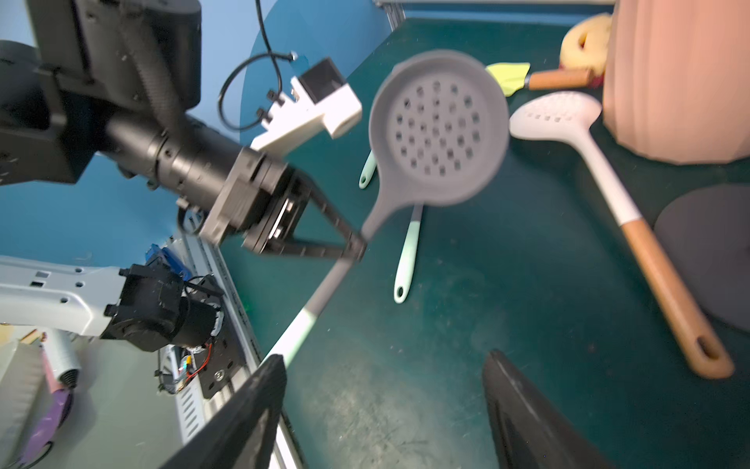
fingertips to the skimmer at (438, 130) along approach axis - 17.0 cm.
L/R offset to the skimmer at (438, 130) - 5.2 cm right.
